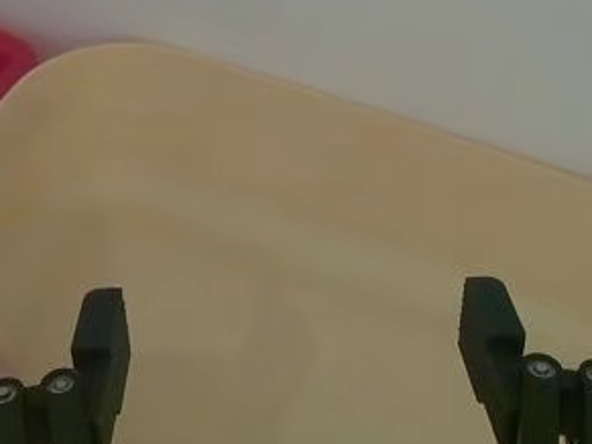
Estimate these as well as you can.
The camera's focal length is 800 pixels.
Input: what is distance of the spot at 536,11 to the camera
In centimeters, please.
Output: approx. 26.2 centimeters
Input: What is the distance between the camera and the spot at 320,210? In centimeters, please.
Output: approx. 34.4 centimeters
Input: Work out how far the spot at 407,420 is from the camera's viewpoint. In centimeters, please.
Output: approx. 32.2 centimeters
Input: What is the depth value of the spot at 90,72? In centimeters, please.
Output: approx. 30.2 centimeters
Input: the spot at 273,383 further than 59 centimeters from cam
Output: no
Input: Less than 52 centimeters from the camera: is that where the spot at 418,37 is?
Output: yes
Input: Tell me the distance between the camera and the spot at 198,229. In centimeters, please.
Output: approx. 34.4 centimeters
